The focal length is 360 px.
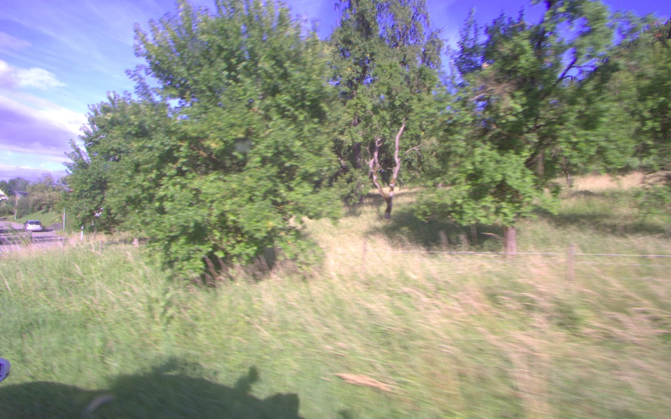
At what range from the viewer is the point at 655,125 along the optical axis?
33.7 feet

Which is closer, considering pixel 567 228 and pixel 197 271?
pixel 197 271

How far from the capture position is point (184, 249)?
6409 mm

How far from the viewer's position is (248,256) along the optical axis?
21.9 ft

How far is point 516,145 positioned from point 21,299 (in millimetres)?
11449

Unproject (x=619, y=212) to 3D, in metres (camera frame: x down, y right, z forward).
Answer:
(0.14, 11.93, 15.41)

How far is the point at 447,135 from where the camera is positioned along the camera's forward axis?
1028 centimetres

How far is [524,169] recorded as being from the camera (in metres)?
9.45

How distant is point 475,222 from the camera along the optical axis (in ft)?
31.9

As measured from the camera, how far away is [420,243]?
1386 centimetres

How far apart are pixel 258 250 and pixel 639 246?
10.7 m

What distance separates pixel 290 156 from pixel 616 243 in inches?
379

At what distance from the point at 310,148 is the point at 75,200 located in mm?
15259

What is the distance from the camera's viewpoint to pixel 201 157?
786 centimetres

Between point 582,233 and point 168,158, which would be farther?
point 582,233

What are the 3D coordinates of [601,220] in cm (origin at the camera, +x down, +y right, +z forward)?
(43, 1113, 1533)

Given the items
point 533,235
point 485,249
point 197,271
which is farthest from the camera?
point 533,235

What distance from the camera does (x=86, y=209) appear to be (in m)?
17.2

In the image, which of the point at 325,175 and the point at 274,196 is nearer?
the point at 274,196

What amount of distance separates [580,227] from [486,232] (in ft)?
11.0

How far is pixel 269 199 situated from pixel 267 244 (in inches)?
35.3

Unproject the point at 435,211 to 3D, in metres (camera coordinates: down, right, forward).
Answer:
(0.06, 2.65, 9.71)

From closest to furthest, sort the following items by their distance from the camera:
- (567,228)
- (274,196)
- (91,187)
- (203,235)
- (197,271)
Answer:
1. (197,271)
2. (203,235)
3. (274,196)
4. (567,228)
5. (91,187)
